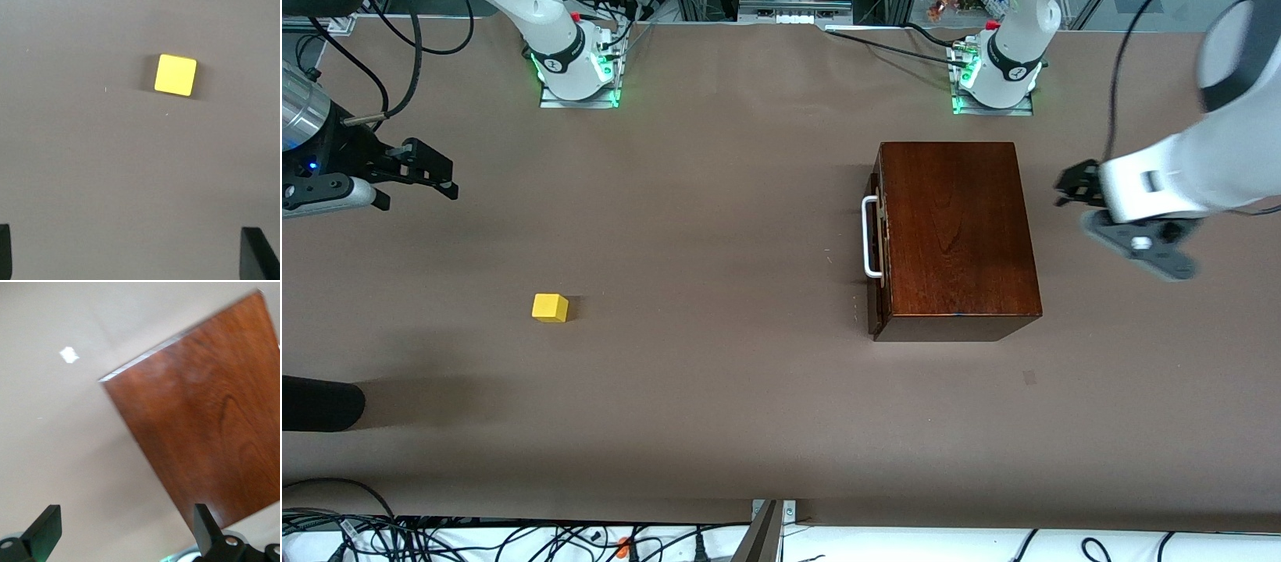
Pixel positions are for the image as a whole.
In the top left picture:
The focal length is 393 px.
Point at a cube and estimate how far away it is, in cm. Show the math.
Position in the image: (176, 76)
Edges: (157, 71), (194, 78)
Apparent size = sqrt((194 - 157)^2 + (78 - 71)^2) = 38 px
Real size: about 5.1 cm
Depth = focal length * real size / apparent size = 393 * 5.1 / 38 = 52.7 cm
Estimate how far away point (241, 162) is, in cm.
58.9
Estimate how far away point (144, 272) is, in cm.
62.2
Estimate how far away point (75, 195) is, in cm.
61.2
